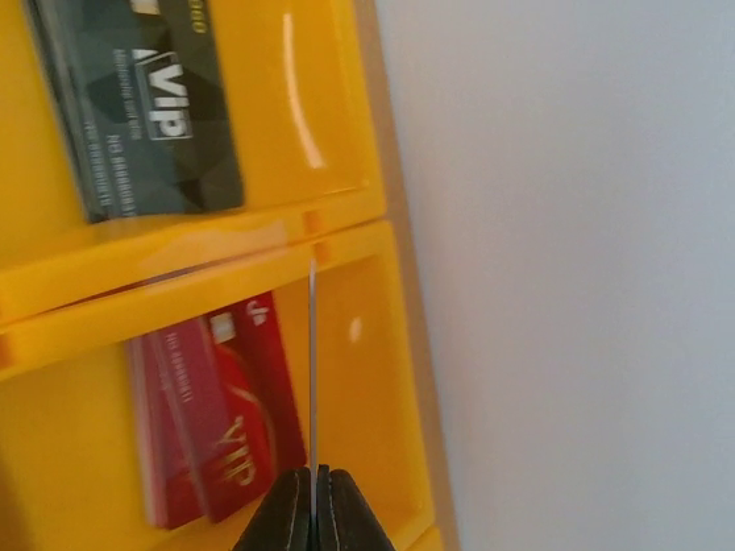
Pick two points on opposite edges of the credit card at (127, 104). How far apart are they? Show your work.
Actual size: about 6.0 cm
Edges: (59, 117), (222, 86)
Size in the image = sqrt((222 - 59)^2 + (117 - 86)^2) = 166 px
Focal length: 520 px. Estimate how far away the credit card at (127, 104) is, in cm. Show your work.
Depth = focal length * actual size / size in the image = 520 * 6.0 / 166 = 18.8 cm
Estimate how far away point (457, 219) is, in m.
0.284
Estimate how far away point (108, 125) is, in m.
0.172
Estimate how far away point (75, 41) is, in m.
0.166
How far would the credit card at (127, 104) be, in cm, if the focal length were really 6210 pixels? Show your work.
Depth = focal length * actual size / size in the image = 6210 * 6.0 / 166 = 224.5 cm
